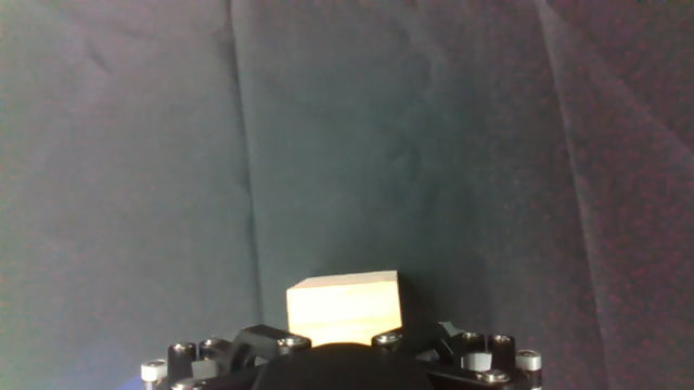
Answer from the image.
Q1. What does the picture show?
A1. It shows a black gripper around a pale block on a dark, creased surface.

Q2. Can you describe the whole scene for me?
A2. A pale, light-coloured block sits between the black jaws of a gripper at the bottom of the view. Behind it is a dark cloth-like surface with several creases running through it. The rest of the surface is empty.

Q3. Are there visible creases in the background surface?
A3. Yes, creases run across the background surface.

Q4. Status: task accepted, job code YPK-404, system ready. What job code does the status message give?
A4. The job code is YPK-404.

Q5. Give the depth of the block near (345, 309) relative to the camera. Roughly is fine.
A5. 265 millimeters.

